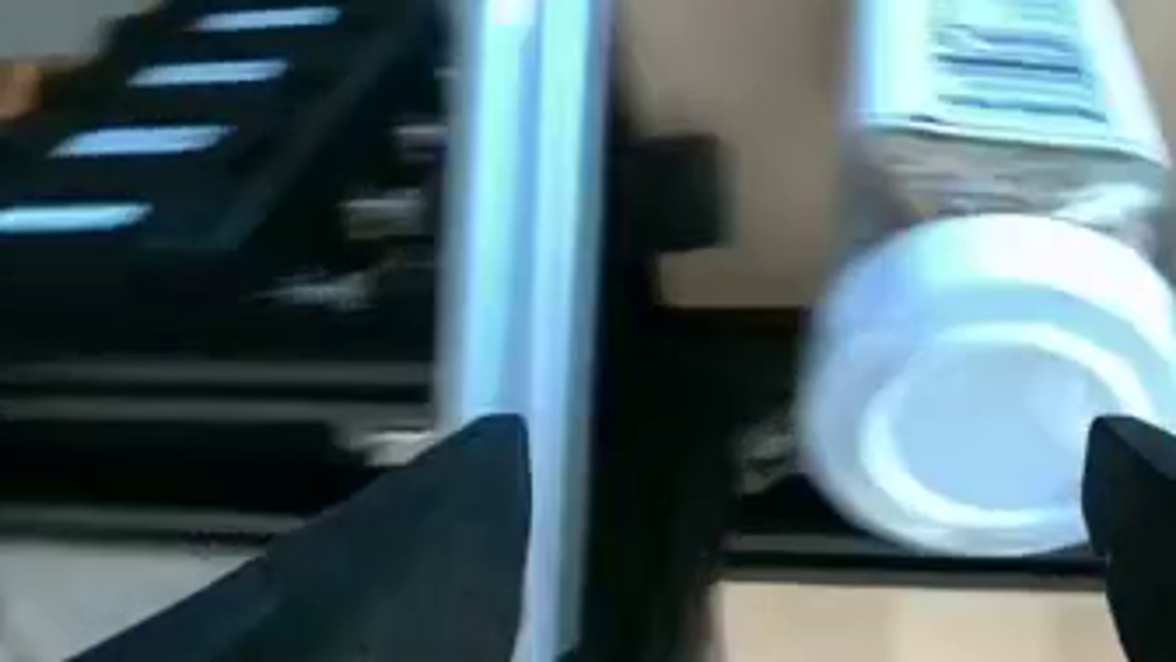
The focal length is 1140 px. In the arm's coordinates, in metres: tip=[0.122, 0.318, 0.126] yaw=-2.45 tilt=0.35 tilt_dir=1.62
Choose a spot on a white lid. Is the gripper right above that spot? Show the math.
White lid: pixel (1002, 334)
Spot straight below the gripper: (878, 143)
Offset right in the picture ≈ 0.018 m
Offset up in the picture ≈ -0.005 m
Picture right, in the arm's axes = (cos(yaw), sin(yaw)) = (cos(-2.45), sin(-2.45)) = (-0.770, -0.638)
Picture up, in the arm's axes = (-sin(yaw), cos(yaw)) = (0.638, -0.770)
Move = offset right × picture right + offset up × picture up = 0.018 × (-0.770, -0.638) + (-0.005) × (0.638, -0.770) = (-0.017, -0.008) m
Goal = tip + move = (0.122, 0.318) + (-0.017, -0.008) = (0.105, 0.310) m
Length of the move = √((-0.017)² + (-0.008)²) = 0.019 m
Lined up (within 0.02 m)? 0.019 < 0.02, so yes
